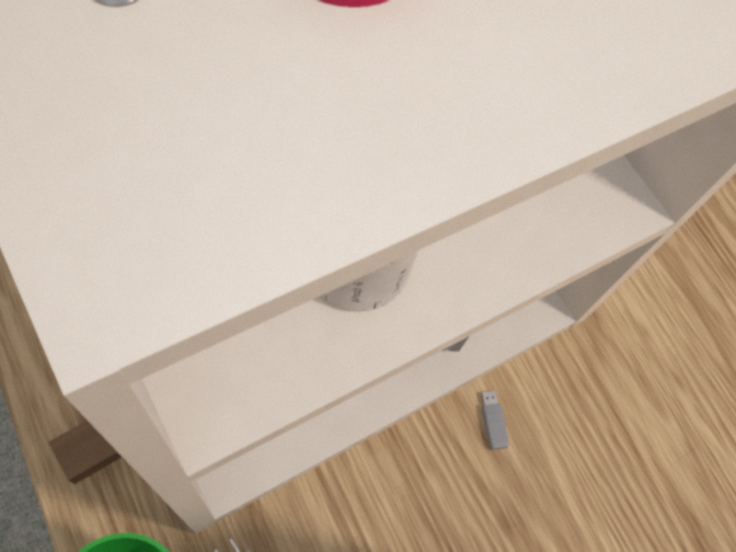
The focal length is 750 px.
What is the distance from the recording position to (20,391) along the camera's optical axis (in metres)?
0.611

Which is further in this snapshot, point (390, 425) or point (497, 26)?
point (390, 425)

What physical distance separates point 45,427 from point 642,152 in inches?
19.41

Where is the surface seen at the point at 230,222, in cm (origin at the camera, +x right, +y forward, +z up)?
(-4.6, 25.2, 1.8)

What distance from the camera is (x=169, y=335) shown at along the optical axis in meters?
0.234

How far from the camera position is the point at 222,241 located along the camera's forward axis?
249 mm

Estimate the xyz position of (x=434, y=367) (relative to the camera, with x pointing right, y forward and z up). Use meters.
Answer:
(0.057, 0.638, -0.078)

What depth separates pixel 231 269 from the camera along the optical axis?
0.805 ft

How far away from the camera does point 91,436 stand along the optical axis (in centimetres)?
58.2

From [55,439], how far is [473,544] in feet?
1.093

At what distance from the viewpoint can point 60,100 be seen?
0.265 m

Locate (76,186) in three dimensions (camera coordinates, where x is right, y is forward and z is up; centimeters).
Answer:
(-9.5, 25.2, 2.9)

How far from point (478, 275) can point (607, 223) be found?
101 millimetres

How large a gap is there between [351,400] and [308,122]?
38.0cm

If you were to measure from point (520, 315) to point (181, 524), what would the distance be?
33.0 cm

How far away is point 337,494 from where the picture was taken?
0.602 meters

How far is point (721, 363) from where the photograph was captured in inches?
27.05

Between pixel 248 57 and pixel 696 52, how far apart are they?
186mm

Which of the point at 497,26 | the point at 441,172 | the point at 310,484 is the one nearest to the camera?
the point at 441,172

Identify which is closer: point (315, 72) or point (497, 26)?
point (315, 72)

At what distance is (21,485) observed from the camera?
132.0 centimetres

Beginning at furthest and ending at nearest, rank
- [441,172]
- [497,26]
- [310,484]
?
[310,484]
[497,26]
[441,172]
